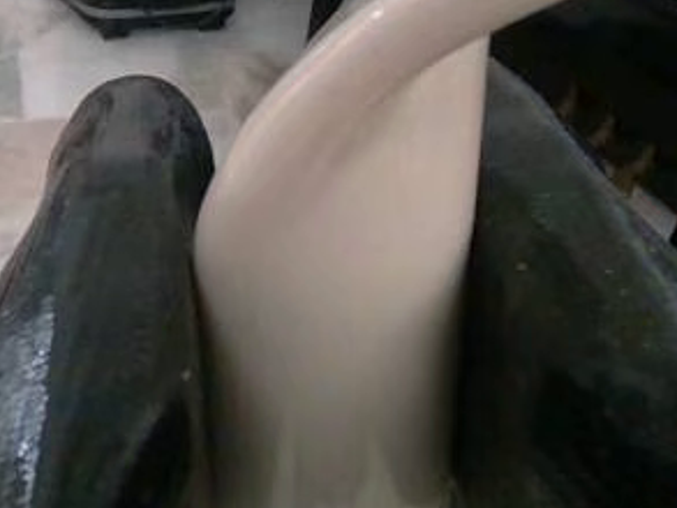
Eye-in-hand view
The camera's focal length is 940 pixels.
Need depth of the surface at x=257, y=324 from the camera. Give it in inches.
2.7 in.

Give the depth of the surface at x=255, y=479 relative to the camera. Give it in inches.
3.0 in.

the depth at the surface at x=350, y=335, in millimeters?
68 mm.

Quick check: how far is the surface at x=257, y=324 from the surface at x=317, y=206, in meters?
0.013 m.

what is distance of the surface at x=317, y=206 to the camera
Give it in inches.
2.4 in.

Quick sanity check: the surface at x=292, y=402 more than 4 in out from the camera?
No.

